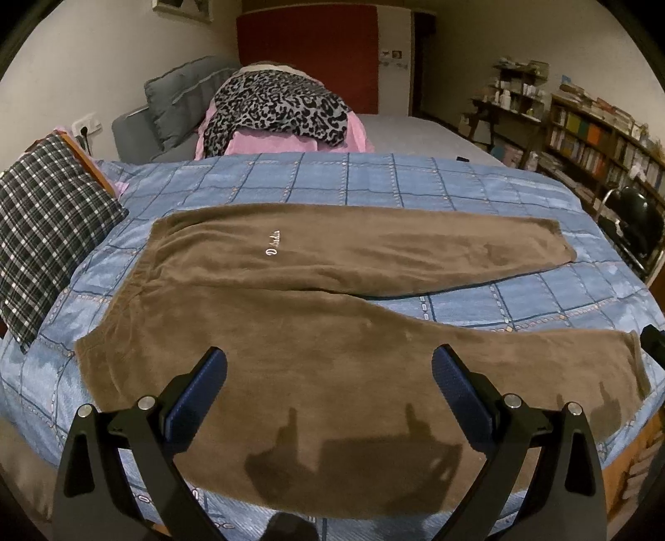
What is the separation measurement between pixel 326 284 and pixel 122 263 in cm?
40.7

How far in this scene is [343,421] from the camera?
220 mm

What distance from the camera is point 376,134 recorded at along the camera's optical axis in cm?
171.2

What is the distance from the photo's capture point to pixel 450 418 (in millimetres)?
206

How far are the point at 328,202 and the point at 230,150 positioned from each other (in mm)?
687

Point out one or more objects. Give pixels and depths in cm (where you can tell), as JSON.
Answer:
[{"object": "leopard-print cloth", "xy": [278, 108], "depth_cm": 91.1}, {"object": "soft fleece pants", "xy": [316, 333], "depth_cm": 30.1}, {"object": "checked pillow", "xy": [45, 216]}]

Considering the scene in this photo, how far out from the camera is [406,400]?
0.23 metres

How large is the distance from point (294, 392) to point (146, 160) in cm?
135.0

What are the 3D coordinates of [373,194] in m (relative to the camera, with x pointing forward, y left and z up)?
(0.575, -0.103, 0.190)

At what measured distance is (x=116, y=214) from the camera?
480mm

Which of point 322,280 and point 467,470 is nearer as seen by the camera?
point 467,470

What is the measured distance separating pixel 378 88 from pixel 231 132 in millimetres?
2831

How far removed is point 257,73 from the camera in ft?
3.56

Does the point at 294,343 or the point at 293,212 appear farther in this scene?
the point at 293,212

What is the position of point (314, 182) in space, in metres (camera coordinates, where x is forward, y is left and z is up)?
(0.606, 0.038, 0.231)

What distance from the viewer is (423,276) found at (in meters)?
0.36

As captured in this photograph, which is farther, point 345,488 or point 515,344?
point 515,344

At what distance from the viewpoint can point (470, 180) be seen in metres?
0.63
